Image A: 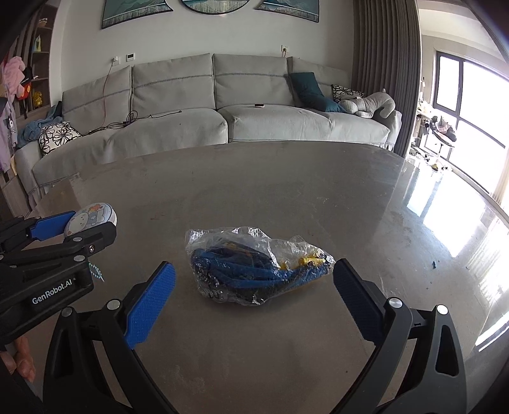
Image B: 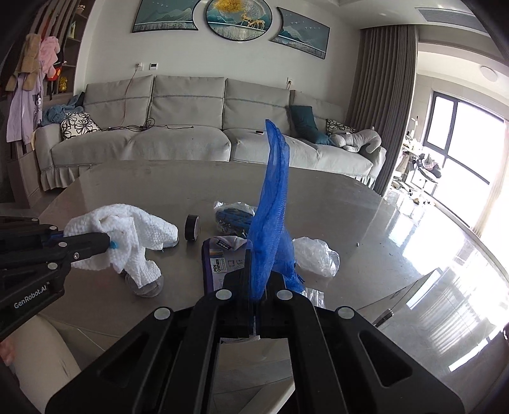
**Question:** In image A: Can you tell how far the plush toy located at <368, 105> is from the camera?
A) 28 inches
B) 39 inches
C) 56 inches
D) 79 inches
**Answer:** C

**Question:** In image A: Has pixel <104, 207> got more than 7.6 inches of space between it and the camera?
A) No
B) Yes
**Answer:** A

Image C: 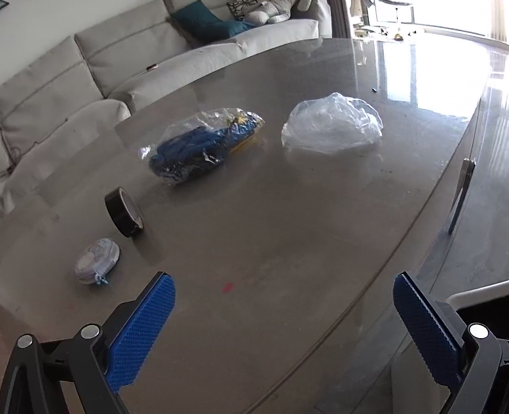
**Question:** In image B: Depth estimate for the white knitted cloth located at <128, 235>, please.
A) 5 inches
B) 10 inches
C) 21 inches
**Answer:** A

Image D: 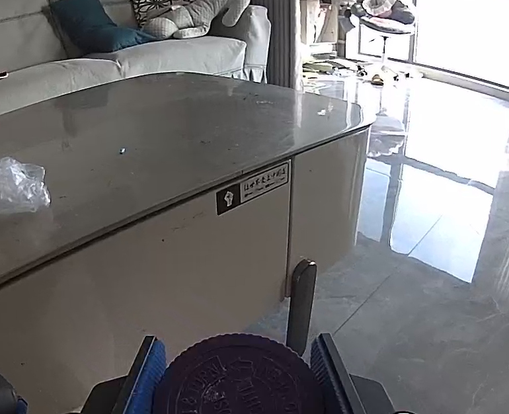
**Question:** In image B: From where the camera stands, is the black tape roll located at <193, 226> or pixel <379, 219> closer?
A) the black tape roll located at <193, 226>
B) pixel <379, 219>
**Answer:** A

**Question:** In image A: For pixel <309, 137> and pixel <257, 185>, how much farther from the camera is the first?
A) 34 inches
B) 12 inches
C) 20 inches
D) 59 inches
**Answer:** A

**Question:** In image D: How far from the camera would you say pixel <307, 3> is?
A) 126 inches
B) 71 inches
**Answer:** A

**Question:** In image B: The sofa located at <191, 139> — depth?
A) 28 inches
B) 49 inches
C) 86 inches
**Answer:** B

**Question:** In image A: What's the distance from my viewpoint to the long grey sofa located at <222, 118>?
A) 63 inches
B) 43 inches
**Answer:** B

